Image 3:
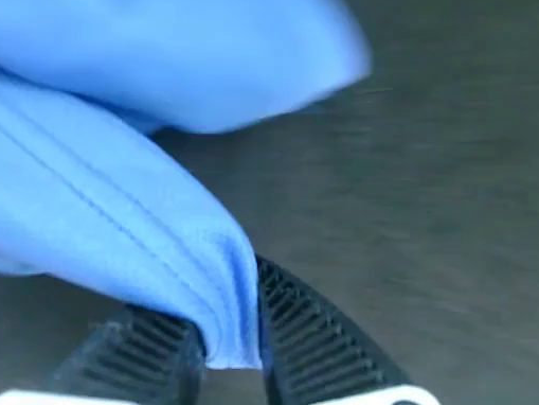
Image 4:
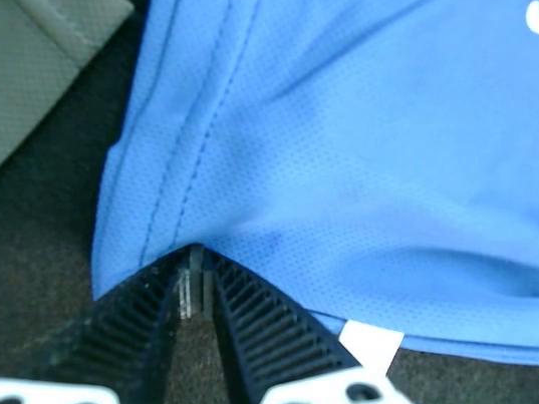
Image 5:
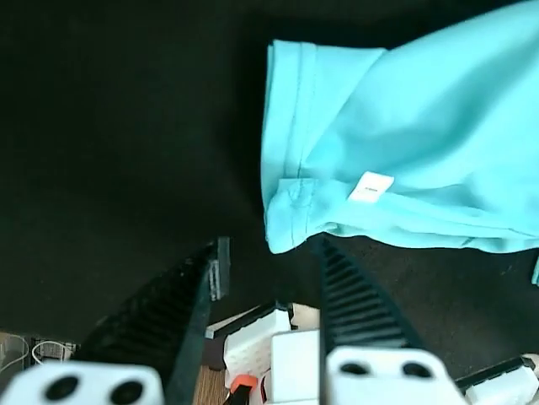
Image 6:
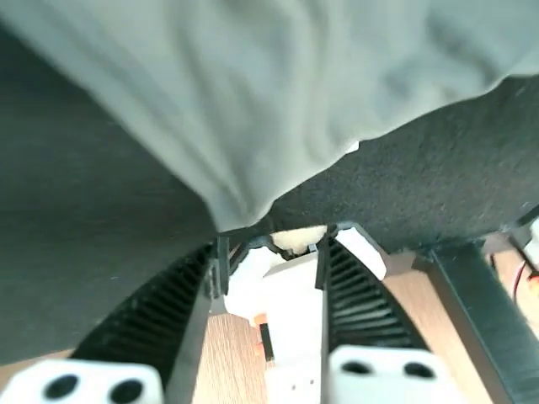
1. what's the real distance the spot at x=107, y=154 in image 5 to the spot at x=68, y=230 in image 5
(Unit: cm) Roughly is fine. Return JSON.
{"result_cm": 6}
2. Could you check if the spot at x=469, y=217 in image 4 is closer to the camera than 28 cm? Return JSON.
{"result": true}
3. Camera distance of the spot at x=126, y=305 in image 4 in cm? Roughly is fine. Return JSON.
{"result_cm": 9}
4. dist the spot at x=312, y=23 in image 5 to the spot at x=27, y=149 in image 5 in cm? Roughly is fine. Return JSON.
{"result_cm": 16}
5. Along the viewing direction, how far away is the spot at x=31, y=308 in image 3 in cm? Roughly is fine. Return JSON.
{"result_cm": 18}
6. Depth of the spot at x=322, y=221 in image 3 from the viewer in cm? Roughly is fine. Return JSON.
{"result_cm": 17}
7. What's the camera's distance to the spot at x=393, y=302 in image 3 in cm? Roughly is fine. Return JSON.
{"result_cm": 18}
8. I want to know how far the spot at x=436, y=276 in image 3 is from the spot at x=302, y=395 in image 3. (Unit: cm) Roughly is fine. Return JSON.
{"result_cm": 11}
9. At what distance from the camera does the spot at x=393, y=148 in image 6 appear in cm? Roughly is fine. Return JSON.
{"result_cm": 19}
